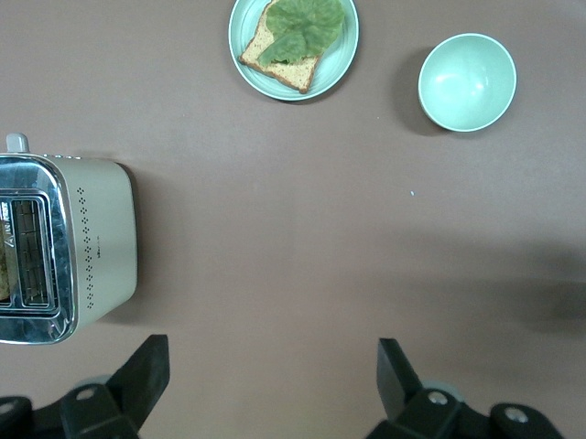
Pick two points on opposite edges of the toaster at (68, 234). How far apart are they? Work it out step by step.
Physical size ≈ 24.5 cm
Edges: (68, 155), (68, 337)
Size in pixels = 337 - 155 = 182 px
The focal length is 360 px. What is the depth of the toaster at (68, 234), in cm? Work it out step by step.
Distance = focal length · physical size / size in pixels = 360 · 24.5 / 182 = 48.5 cm
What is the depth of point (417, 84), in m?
0.557
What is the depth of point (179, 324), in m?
0.637
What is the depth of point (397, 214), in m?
0.585
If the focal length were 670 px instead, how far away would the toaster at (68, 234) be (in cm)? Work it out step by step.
Distance = focal length · physical size / size in pixels = 670 · 24.5 / 182 = 90.2 cm
